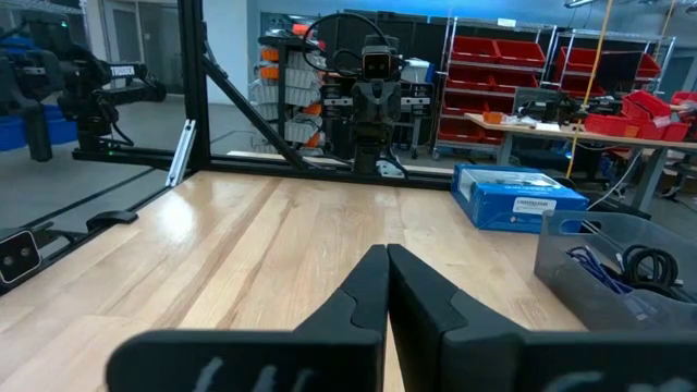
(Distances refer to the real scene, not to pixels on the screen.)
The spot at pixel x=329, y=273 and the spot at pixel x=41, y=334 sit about 27 cm from each other.
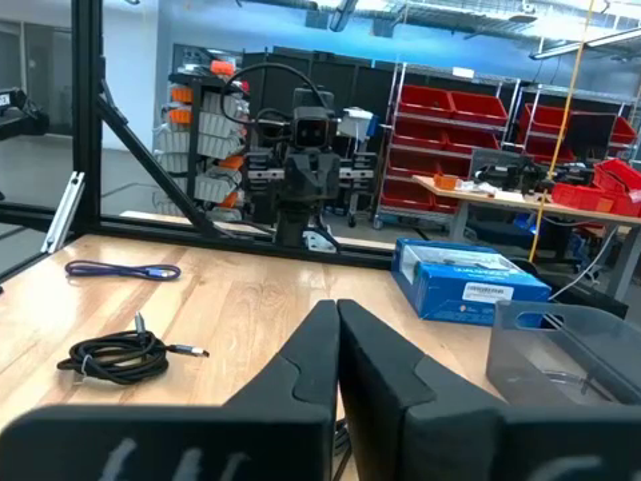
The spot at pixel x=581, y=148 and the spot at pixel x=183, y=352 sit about 380 cm from each other.
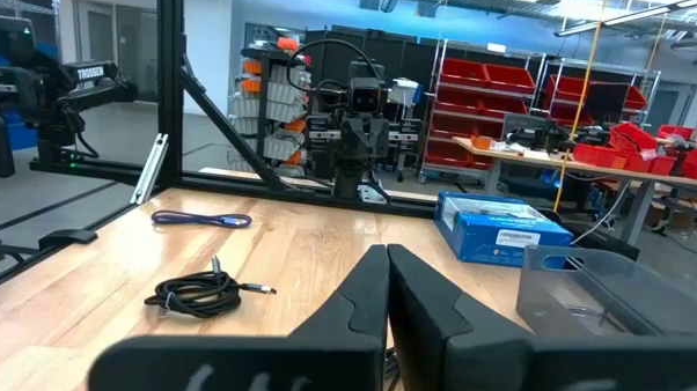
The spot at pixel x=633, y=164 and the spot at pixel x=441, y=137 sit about 191 cm from each other.
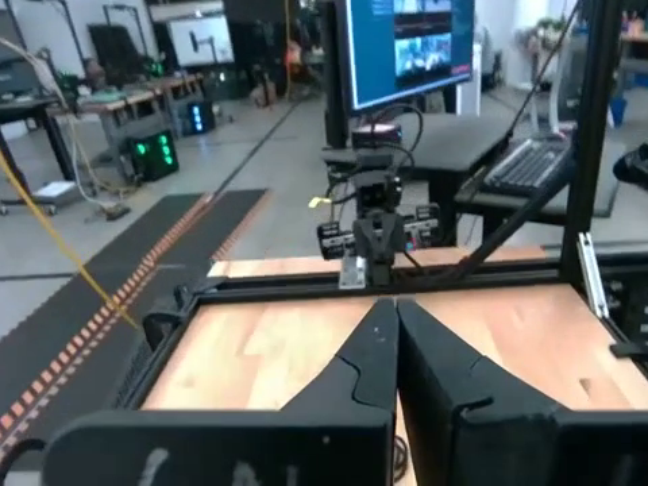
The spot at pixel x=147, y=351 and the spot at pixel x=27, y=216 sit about 393 cm from each other.
